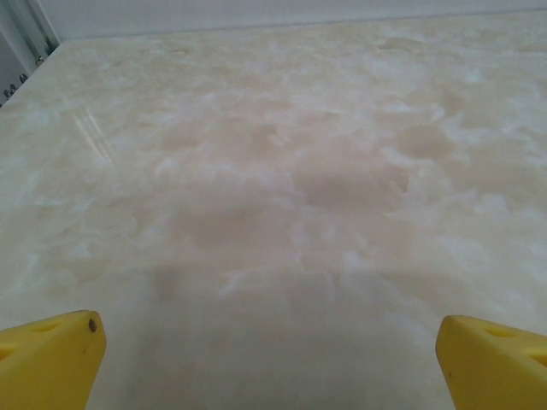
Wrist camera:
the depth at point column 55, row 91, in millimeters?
Point column 55, row 91 sits about 314 mm away.
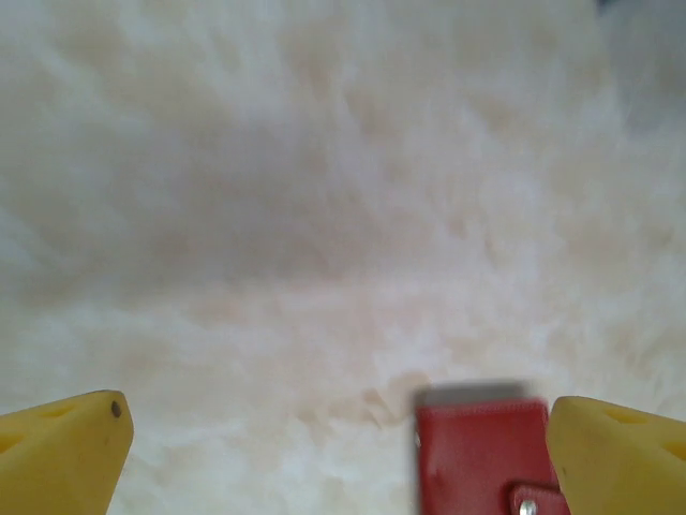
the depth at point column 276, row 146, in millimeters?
Point column 276, row 146 sits about 254 mm away.
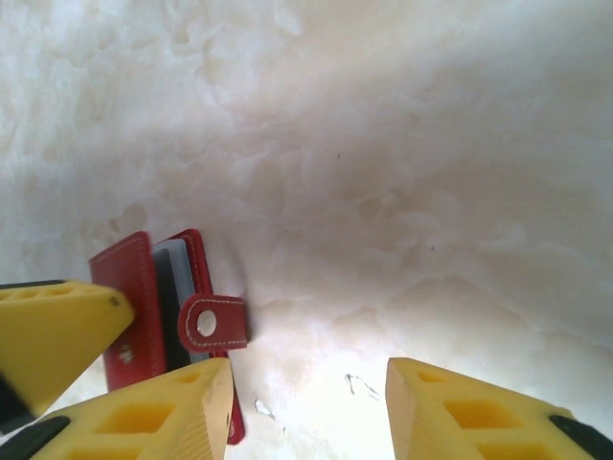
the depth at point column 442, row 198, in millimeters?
Point column 442, row 198 sits about 123 mm away.
